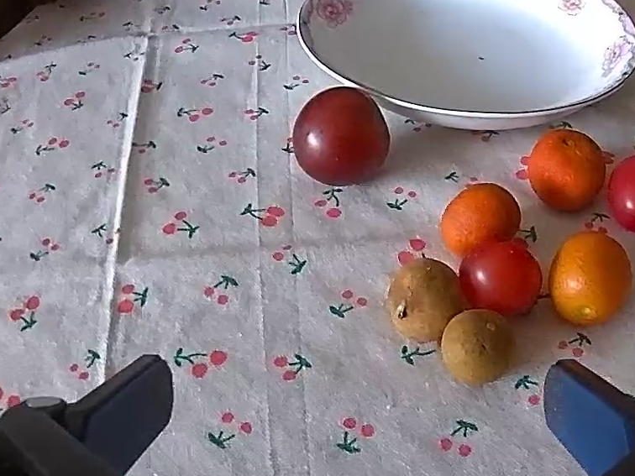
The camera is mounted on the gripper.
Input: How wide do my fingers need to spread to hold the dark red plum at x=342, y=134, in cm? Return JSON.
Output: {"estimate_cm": 4.2}
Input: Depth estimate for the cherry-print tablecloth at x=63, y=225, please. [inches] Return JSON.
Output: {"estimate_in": 10.2}
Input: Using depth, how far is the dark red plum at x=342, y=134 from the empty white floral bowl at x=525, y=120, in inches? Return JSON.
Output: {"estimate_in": 3.2}
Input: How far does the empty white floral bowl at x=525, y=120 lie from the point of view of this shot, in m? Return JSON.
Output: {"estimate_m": 0.267}
